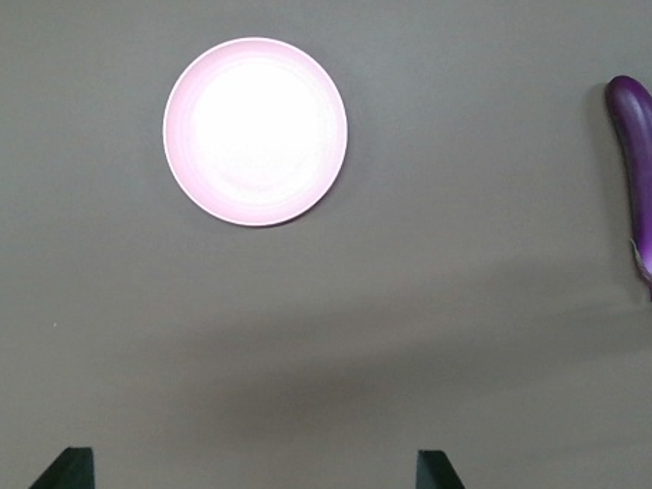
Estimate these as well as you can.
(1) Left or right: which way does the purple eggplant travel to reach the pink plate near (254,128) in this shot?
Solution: left
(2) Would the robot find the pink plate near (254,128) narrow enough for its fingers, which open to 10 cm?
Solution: No.
